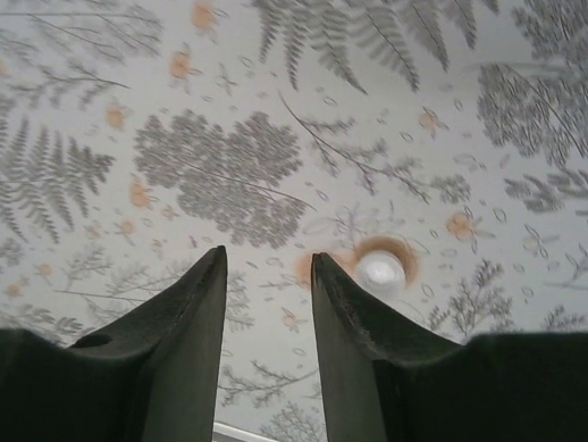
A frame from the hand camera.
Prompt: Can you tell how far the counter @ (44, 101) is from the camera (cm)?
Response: I'd say 32.1 cm.

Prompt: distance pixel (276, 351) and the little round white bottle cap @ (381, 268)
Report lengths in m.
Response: Best guess: 0.098 m.

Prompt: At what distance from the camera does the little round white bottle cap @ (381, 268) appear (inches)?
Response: About 11.4 in from the camera.

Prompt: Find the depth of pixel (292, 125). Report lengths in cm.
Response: 28.3 cm from the camera.

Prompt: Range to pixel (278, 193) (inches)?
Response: Its depth is about 11.6 in.

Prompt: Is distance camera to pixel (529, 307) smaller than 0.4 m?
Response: yep

